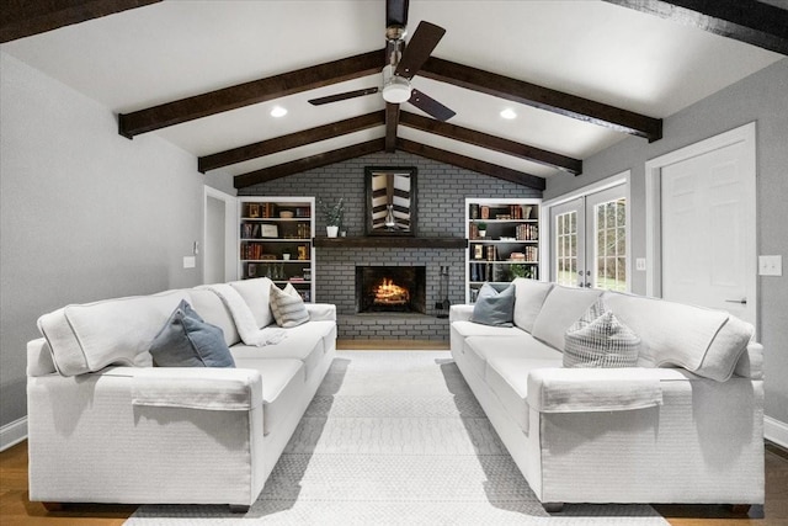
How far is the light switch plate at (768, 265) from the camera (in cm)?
261.4
